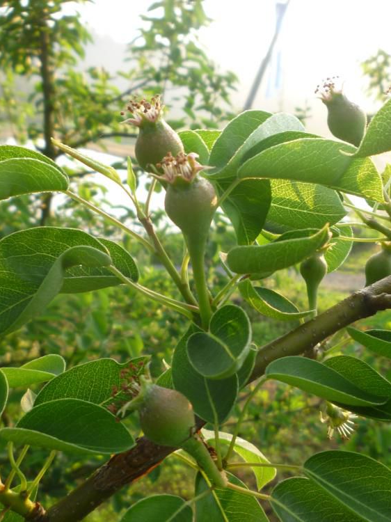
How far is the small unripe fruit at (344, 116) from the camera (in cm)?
22.1
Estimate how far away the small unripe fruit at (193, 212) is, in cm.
16.9
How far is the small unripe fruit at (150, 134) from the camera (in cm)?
18.4
